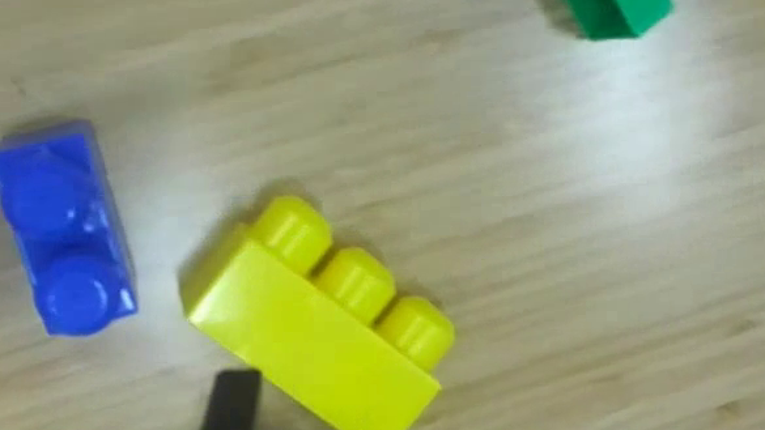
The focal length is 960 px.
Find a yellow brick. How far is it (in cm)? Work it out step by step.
Location: (315, 335)
Endpoints: (270, 381), (372, 256)
Apparent span = sqrt((372 - 270)^2 + (381 - 256)^2) = 161 px
Real span: about 6.0 cm
Distance = focal length * real span / apparent span = 960 * 6.0 / 161 = 35.8 cm
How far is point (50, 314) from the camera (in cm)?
30.5
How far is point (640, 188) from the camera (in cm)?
40.3
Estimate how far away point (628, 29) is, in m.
0.351
